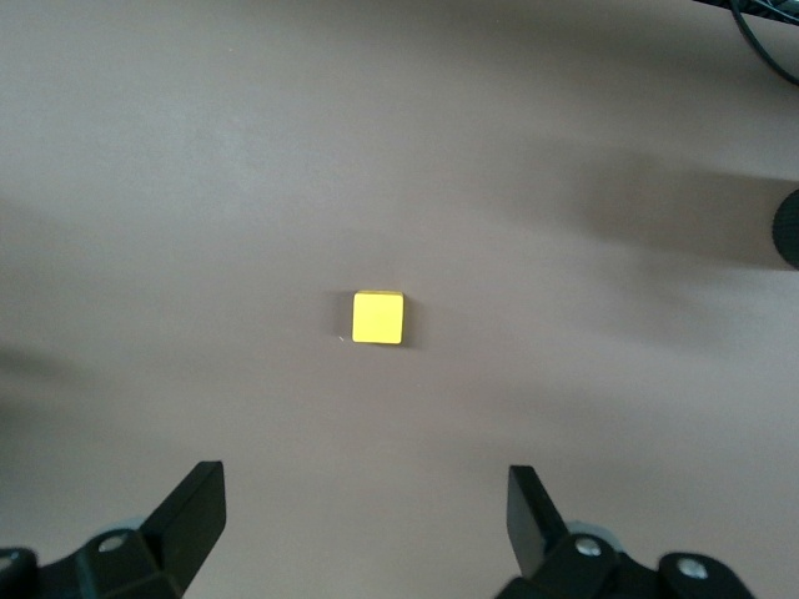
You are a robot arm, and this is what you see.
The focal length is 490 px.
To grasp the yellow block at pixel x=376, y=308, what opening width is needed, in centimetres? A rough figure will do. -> roughly 5 cm
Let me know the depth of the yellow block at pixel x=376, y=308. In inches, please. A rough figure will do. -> It's roughly 19 in from the lens.
